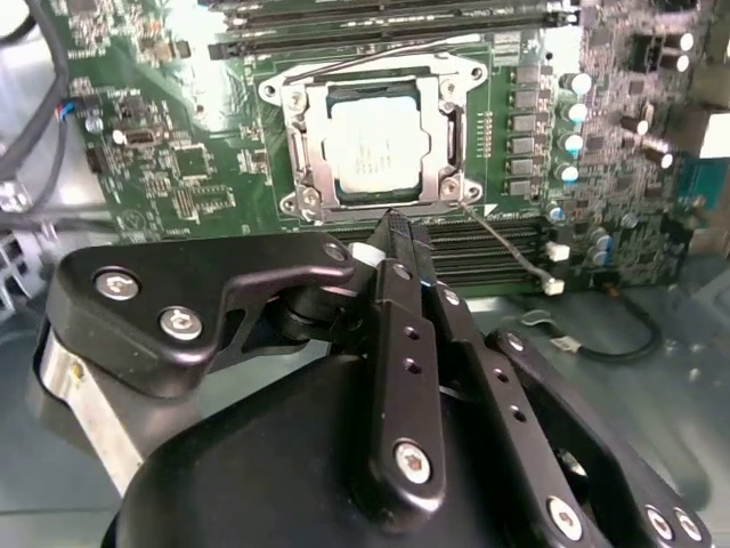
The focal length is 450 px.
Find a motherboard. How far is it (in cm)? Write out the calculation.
Pixel: (249, 117)
Edge pixels: (87, 147), (690, 147)
Apparent span = 690 - 87 = 603 px
True span ~ 28.2 cm
Depth = focal length * true span / apparent span = 450 * 28.2 / 603 = 21.0 cm
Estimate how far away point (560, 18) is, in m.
0.187
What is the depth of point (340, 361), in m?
0.086
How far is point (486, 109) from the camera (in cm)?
20.9
